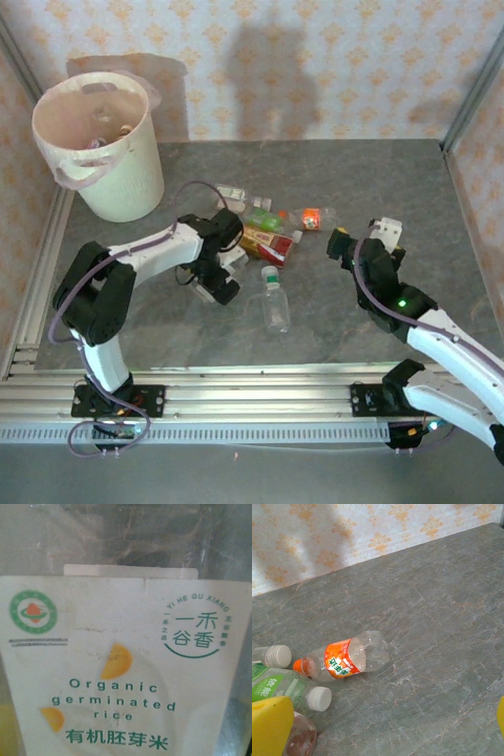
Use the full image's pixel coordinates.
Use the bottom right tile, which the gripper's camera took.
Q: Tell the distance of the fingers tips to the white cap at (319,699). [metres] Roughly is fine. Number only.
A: 0.21
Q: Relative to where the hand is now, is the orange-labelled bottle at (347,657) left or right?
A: left
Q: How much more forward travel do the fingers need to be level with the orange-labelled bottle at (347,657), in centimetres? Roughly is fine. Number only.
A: 17
